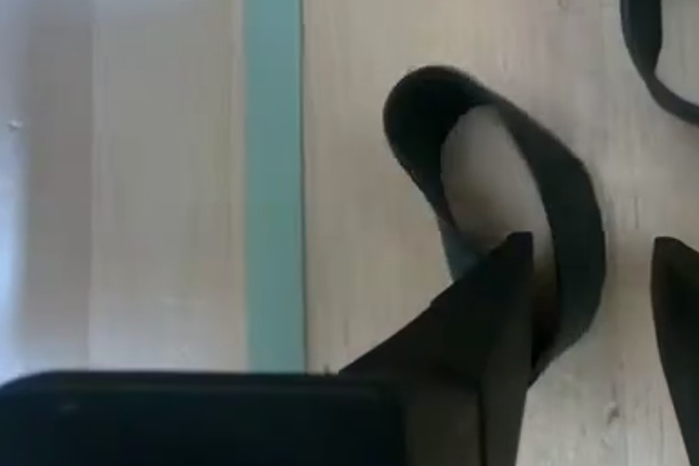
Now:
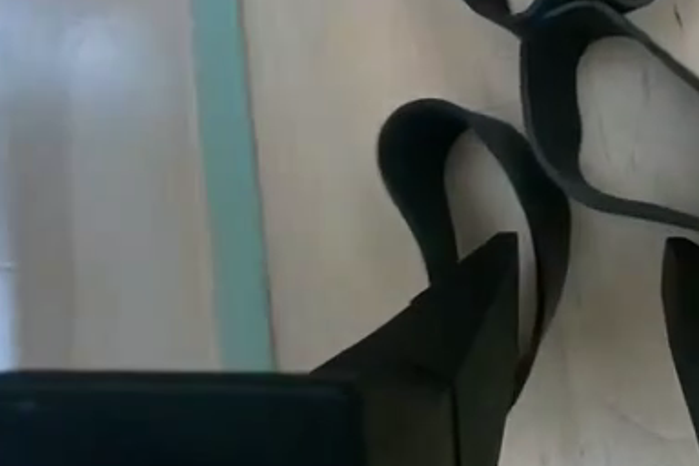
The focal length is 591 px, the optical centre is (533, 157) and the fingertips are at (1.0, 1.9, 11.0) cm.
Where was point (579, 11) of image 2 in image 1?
out of view
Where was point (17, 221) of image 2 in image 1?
[32, 99]
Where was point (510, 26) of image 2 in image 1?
out of view
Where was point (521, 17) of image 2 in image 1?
out of view
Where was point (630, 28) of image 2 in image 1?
out of view
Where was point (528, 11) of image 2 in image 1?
out of view
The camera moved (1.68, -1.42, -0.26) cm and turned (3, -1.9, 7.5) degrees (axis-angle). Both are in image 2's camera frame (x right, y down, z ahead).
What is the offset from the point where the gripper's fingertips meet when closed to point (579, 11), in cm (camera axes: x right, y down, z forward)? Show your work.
Same point in image 1: out of view, so can't triangulate
Depth ≈ 10.8 cm
Right of the camera = (x − centre x) × depth / focal length = (579 − 533) × 10.8 / 591 = 0.8 cm
Down from the camera = (y − centre y) × depth / focal length = (11 − 157) × 10.8 / 591 = -2.7 cm
Offset = (right, down, depth) − fingertips = (0.8, -2.7, 10.8) − (1.0, 1.9, 11.0) = (-0.2, -4.6, -0.2) cm
Would the fingertips close on that exact spot? no
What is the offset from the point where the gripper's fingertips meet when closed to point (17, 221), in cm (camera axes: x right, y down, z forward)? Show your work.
Same point in image 1: (32, 99)
Lens distortion: small
Without the rotation = (32, 99) rotated by (-3, 1.9, -7.5) degrees = (64, 194)
Shift in x = 64 − 17 = 47 px
Pixels from centre = 64 − 533 = -469 px
Depth = (focal length × move right − pixels from centre × move ahead) / shift = (591 × 1.68 − (-469) × (-0.26)) / 47 = (992.88 − 121.94) / 47 = 870.94 / 47 = 18.5 cm
Right of the camera ≈ -16.4 cm
Down from the camera ≈ 2.0 cm
Offset = (right, down, depth) − fingertips = (-16.4, 2.0, 18.5) − (1.0, 1.9, 11.0) = (-17.4, 0.1, 7.5) cm
Would the fingertips close on that exact spot? no
